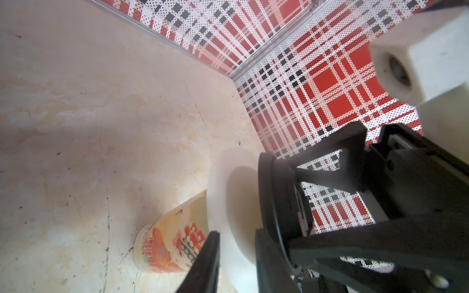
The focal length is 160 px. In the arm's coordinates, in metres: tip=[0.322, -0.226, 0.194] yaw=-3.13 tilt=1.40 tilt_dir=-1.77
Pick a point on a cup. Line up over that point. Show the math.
Cup: at (175, 241)
Spot straight below the gripper: (105, 284)
Error right in the image ~ 0.012 m
Error up in the image ~ 0.021 m
Image right, in the arm's axes = (cos(yaw), sin(yaw)) = (cos(-3.13), sin(-3.13)) = (-1.000, -0.012)
Image up, in the arm's axes = (-sin(yaw), cos(yaw)) = (0.012, -1.000)
Move = error right * image right + error up * image up = 0.012 * (-1.000, -0.012) + 0.021 * (0.012, -1.000) = (-0.012, -0.021) m
New position = tip + move = (0.322, -0.226) + (-0.012, -0.021) = (0.310, -0.247) m
Length of the move = sqrt((-0.012)**2 + (-0.021)**2) = 0.024 m
Lined up already (within 0.02 m)? 0.024 >= 0.02, so no
